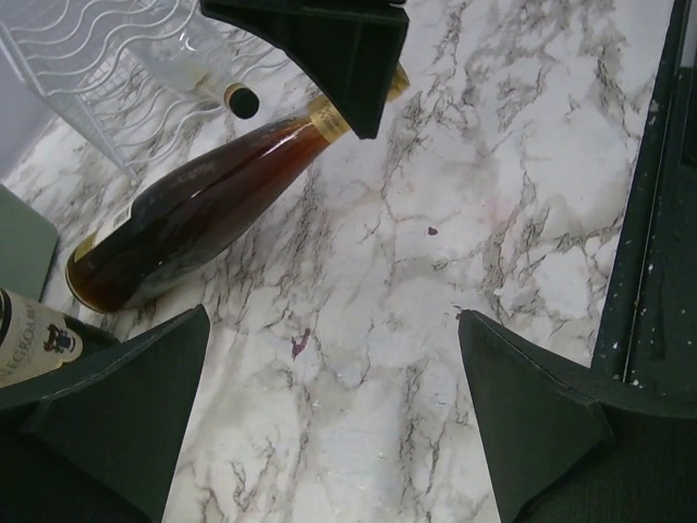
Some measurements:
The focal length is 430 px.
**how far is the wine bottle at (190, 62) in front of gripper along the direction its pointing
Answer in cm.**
Roughly 39.4 cm.

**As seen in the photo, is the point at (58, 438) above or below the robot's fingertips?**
Below.

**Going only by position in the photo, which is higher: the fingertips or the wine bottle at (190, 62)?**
The wine bottle at (190, 62).

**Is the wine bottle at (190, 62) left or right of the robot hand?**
Left.

